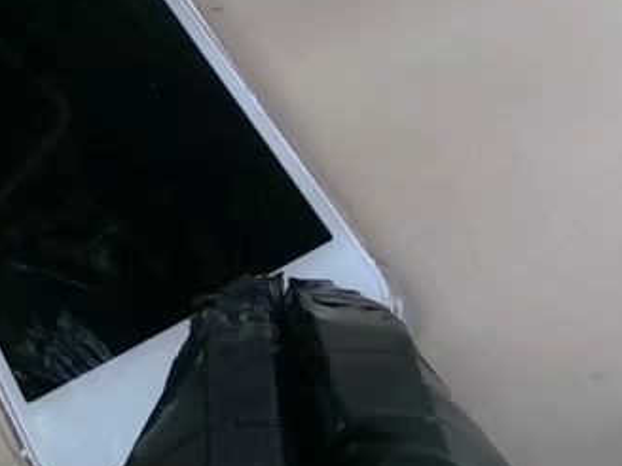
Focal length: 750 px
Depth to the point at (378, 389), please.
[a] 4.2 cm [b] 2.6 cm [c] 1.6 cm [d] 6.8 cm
d
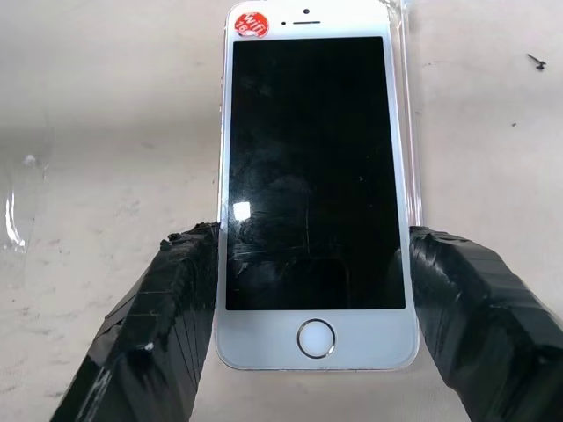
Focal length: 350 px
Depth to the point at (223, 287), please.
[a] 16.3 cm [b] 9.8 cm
b
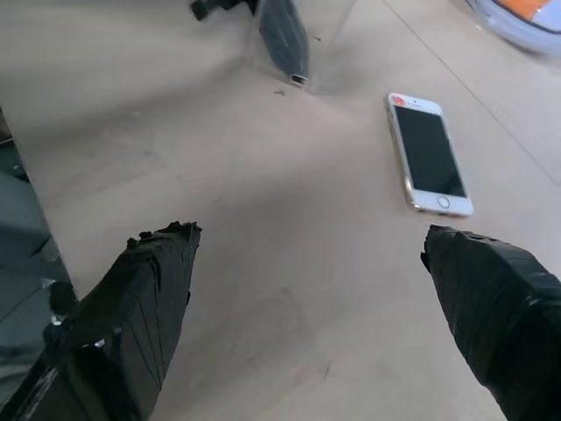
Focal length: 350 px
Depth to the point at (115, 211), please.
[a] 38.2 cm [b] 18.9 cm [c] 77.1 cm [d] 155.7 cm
b
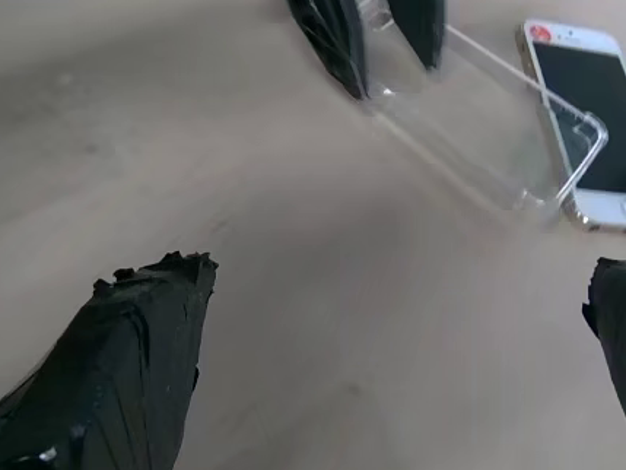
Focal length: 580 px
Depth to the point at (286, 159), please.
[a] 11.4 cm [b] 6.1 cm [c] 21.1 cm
c
